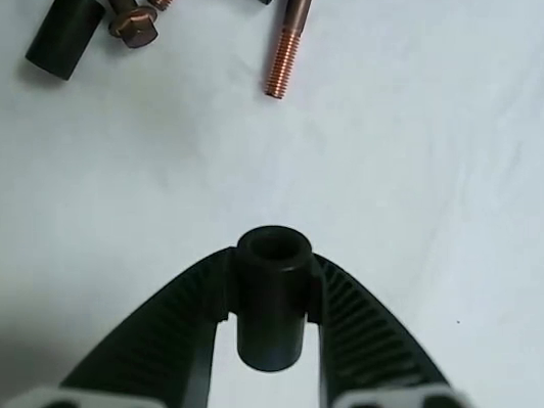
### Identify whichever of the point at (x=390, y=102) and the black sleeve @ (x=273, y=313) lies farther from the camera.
The point at (x=390, y=102).

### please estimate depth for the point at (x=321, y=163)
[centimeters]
21.0 centimetres.

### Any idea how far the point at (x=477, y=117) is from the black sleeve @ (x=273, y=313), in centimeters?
14.7 centimetres.

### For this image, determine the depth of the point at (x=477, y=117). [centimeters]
21.3 centimetres.

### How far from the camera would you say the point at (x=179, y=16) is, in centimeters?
19.9 centimetres.

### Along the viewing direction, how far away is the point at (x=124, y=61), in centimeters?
20.0 centimetres.

